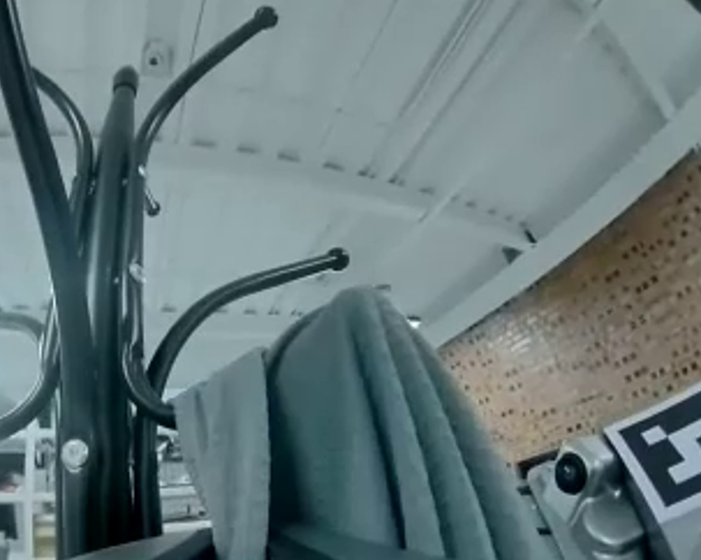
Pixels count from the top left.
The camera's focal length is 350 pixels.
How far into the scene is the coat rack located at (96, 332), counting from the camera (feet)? Around 0.4 feet.
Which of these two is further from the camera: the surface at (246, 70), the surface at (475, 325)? The surface at (475, 325).
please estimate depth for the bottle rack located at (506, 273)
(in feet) I can't see the bottle rack here.
